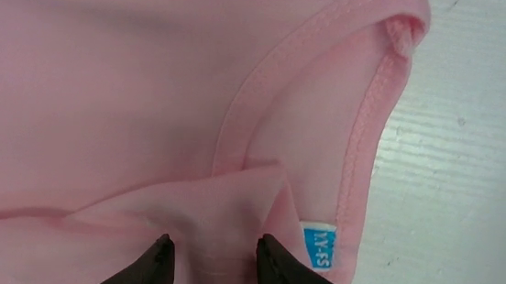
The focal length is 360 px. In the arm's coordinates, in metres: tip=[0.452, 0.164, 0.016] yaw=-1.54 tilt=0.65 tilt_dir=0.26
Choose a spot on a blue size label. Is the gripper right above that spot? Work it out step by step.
Blue size label: pixel (319, 244)
Going straight down, the gripper lands at: (213, 241)
Offset right in the image ≈ 0.045 m
Offset up in the image ≈ -0.005 m
Image right, in the arm's axes = (cos(yaw), sin(yaw)) = (cos(-1.54), sin(-1.54)) = (0.031, -1.000)
Image up, in the arm's axes = (-sin(yaw), cos(yaw)) = (1.000, 0.031)
Move = offset right × image right + offset up × image up = 0.045 × (0.031, -1.000) + (-0.005) × (1.000, 0.031) = (-0.004, -0.045) m
Goal = tip + move = (0.452, 0.164) + (-0.004, -0.045) = (0.448, 0.119) m
Distance to move = √((-0.004)² + (-0.045)²) = 0.045 m
Lined up (within 0.02 m)? 0.045 ≥ 0.02, so no
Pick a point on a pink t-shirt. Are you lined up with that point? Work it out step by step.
Pink t-shirt: pixel (103, 83)
Going straight down, the gripper lands at: (213, 241)
Offset right in the image ≈ -0.054 m
Offset up in the image ≈ 0.066 m
Image right, in the arm's axes = (cos(yaw), sin(yaw)) = (cos(-1.54), sin(-1.54)) = (0.031, -1.000)
Image up, in the arm's axes = (-sin(yaw), cos(yaw)) = (1.000, 0.031)
Move = offset right × image right + offset up × image up = -0.054 × (0.031, -1.000) + 0.066 × (1.000, 0.031) = (0.064, 0.056) m
Goal = tip + move = (0.452, 0.164) + (0.064, 0.056) = (0.516, 0.220) m
Distance to move = √(0.064² + 0.056²) = 0.085 m
Lined up (within 0.02 m)? 0.085 ≥ 0.02, so no
